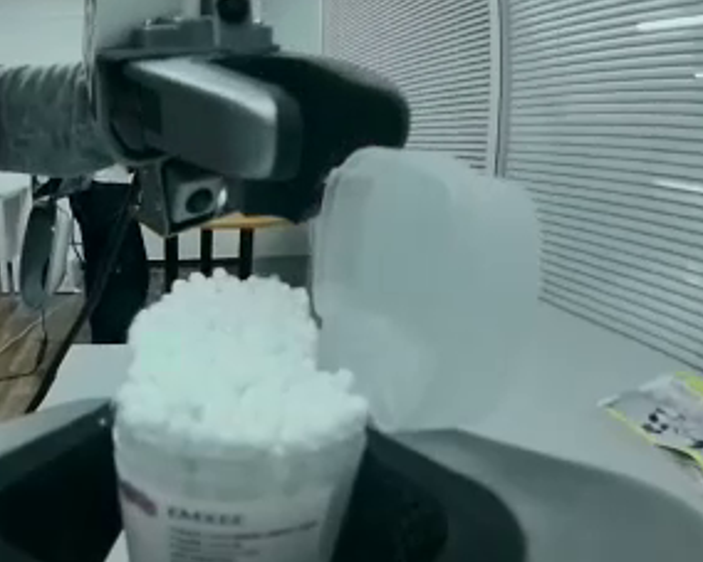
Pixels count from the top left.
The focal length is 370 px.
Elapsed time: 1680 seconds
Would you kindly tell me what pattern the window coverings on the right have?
They have a pattern of narrow horizontal slats.
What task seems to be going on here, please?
Opening or closing a cotton swab container
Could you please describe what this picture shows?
A dark gripper holds a clear labelled container packed with white cotton swabs, while another robotic gripper holds a translucent plastic piece beside it above a pale table, with window blinds behind.
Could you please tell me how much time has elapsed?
The elapsed time is 1680 seconds.
How much greater is the camera distance to the surface at <407, 45> than to the surface at <238, 48>, in meters?
1.12 meters.
whats closer to the camera the surface at <303, 281> or the cotton swab container @ <224, 521>
The cotton swab container @ <224, 521>.
depth of the surface at <53, 25>
(in meters)
1.91 meters.
In this picture, how far from the camera is the surface at <23, 360>, in meters?
1.39 meters.
